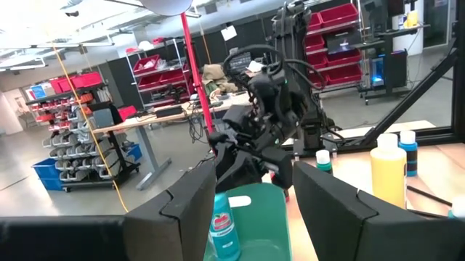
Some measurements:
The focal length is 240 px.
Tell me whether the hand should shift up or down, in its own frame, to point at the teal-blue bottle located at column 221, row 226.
Go down.

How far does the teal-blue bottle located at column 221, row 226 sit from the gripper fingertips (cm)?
Looks like 28.6 cm.

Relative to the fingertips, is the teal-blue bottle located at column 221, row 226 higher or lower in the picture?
In the picture, the teal-blue bottle located at column 221, row 226 appears lower than the fingertips.

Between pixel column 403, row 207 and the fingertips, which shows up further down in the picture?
In the picture, pixel column 403, row 207 appears further down.

